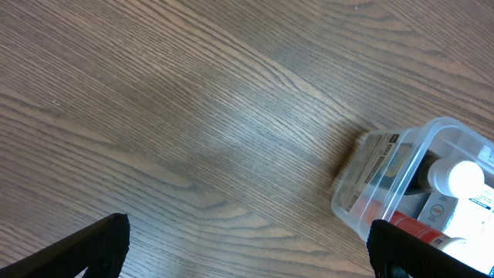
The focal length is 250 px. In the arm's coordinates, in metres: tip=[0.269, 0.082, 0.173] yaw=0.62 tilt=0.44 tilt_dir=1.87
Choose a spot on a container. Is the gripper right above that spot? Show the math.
Container: at (380, 170)
Where the gripper would land: (222, 164)
Error right in the picture ≈ 0.141 m
Error up in the picture ≈ 0.001 m
Picture right, in the arm's axes = (cos(yaw), sin(yaw)) = (cos(0.62), sin(0.62)) = (0.814, 0.581)
Picture up, in the arm's axes = (-sin(yaw), cos(yaw)) = (-0.581, 0.814)
Move = error right × picture right + error up × picture up = 0.141 × (0.814, 0.581) + 0.001 × (-0.581, 0.814) = (0.114, 0.083) m
New position = tip + move = (0.269, 0.082) + (0.114, 0.083) = (0.383, 0.165) m
Distance to move = √(0.114² + 0.083²) = 0.141 m
Lined up (within 0.02 m)? 0.141 ≥ 0.02, so no
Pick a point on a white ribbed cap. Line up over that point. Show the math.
White ribbed cap: at (455, 176)
Where the gripper would land: (222, 164)
Error right in the picture ≈ 0.169 m
Error up in the picture ≈ 0.004 m
Picture right, in the arm's axes = (cos(yaw), sin(yaw)) = (cos(0.62), sin(0.62)) = (0.814, 0.581)
Picture up, in the arm's axes = (-sin(yaw), cos(yaw)) = (-0.581, 0.814)
Move = error right × picture right + error up × picture up = 0.169 × (0.814, 0.581) + 0.004 × (-0.581, 0.814) = (0.135, 0.101) m
New position = tip + move = (0.269, 0.082) + (0.135, 0.101) = (0.404, 0.183) m
Distance to move = √(0.135² + 0.101²) = 0.169 m
Lined up before the move (within 0.02 m)? 0.169 ≥ 0.02, so no
